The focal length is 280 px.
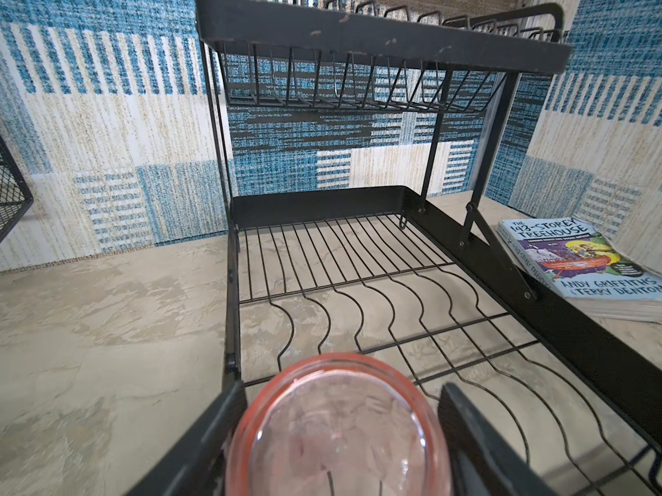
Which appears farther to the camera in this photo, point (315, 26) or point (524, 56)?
point (524, 56)

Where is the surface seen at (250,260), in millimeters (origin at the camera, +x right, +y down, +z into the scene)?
(-108, 15, 382)

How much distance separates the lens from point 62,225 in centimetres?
38.3

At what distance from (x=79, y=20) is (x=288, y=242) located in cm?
32.5

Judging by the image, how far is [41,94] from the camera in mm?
323

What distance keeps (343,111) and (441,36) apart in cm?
31.7

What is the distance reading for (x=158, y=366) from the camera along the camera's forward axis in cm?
25.6

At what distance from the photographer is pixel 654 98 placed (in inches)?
15.66

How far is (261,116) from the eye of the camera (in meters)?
0.42

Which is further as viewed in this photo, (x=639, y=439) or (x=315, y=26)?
(x=639, y=439)

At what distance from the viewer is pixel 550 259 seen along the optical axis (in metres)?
0.39

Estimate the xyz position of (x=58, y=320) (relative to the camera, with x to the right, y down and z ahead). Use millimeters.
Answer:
(-274, 68, 294)

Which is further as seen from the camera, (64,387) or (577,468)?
(64,387)

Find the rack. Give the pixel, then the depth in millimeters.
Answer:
[561,318], 247 millimeters

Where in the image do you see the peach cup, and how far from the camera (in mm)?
(337, 429), 87 mm

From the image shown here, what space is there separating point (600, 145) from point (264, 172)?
23.38 inches

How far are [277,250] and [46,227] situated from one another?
0.30 m

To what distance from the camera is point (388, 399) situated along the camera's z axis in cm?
9.2

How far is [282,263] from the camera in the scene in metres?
0.37
